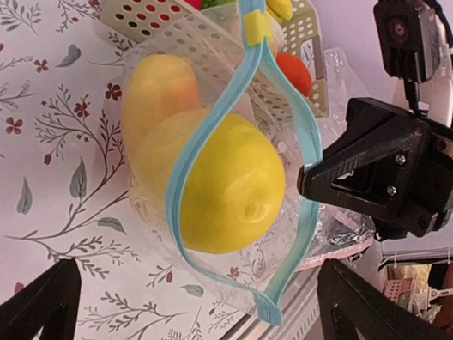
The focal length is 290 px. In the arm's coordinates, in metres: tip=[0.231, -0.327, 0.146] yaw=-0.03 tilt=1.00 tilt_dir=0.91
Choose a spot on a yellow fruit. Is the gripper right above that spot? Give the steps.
Yellow fruit: at (233, 194)
Spot straight below the gripper: (71, 241)
Error right in the picture ≈ 0.027 m
Error up in the picture ≈ 0.033 m
Picture right, in the arm's axes = (cos(yaw), sin(yaw)) = (cos(-0.03), sin(-0.03)) = (1.000, -0.030)
Picture up, in the arm's axes = (-sin(yaw), cos(yaw)) = (0.030, 1.000)
Move = error right * picture right + error up * picture up = 0.027 * (1.000, -0.030) + 0.033 * (0.030, 1.000) = (0.028, 0.032) m
Target = tip + move = (0.231, -0.327) + (0.028, 0.032) = (0.259, -0.295) m
Length of the move = sqrt(0.028^2 + 0.032^2) = 0.043 m
Lined up (within 0.02 m)? 0.043 >= 0.02, so no
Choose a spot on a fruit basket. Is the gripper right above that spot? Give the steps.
Fruit basket: at (141, 7)
Spot straight below the gripper: (71, 241)
Error right in the picture ≈ 0.018 m
Error up in the picture ≈ 0.188 m
Picture right, in the arm's axes = (cos(yaw), sin(yaw)) = (cos(-0.03), sin(-0.03)) = (1.000, -0.030)
Picture up, in the arm's axes = (-sin(yaw), cos(yaw)) = (0.030, 1.000)
Move = error right * picture right + error up * picture up = 0.018 * (1.000, -0.030) + 0.188 * (0.030, 1.000) = (0.024, 0.187) m
Target = tip + move = (0.231, -0.327) + (0.024, 0.187) = (0.255, -0.140) m
Length of the move = sqrt(0.024^2 + 0.187^2) = 0.189 m
Lined up (within 0.02 m)? 0.189 >= 0.02, so no
